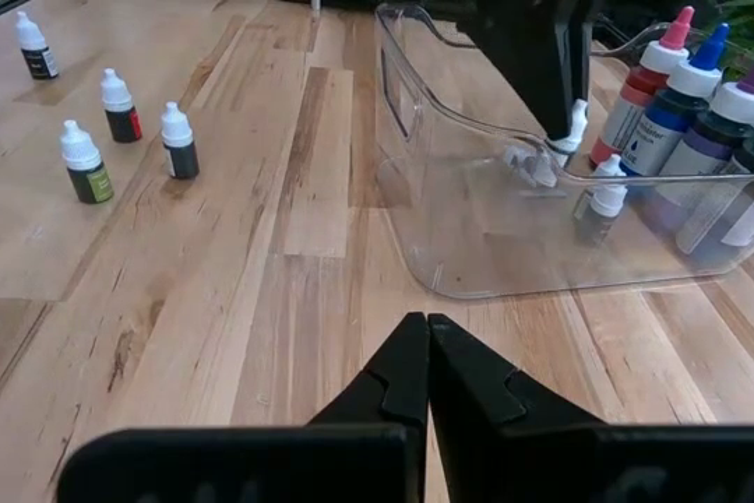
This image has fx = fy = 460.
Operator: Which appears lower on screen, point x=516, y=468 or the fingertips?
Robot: Point x=516, y=468 is lower in the picture.
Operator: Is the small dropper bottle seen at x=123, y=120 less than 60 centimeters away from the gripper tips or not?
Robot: Yes.
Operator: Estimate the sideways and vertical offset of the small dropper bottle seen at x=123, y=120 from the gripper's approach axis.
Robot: The in-plane displacement from the gripper axis to the small dropper bottle seen at x=123, y=120 amounts to 186 millimeters to the left and 31 millimeters up.
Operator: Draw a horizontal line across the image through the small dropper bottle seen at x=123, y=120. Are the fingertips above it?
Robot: No.
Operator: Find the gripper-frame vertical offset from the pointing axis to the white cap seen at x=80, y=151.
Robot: The up/down move of the end effector in its own frame that lines it up with the white cap seen at x=80, y=151 is 20 millimeters up.
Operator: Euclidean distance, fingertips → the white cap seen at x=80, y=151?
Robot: The white cap seen at x=80, y=151 lies roughly 239 millimeters from the fingertips.
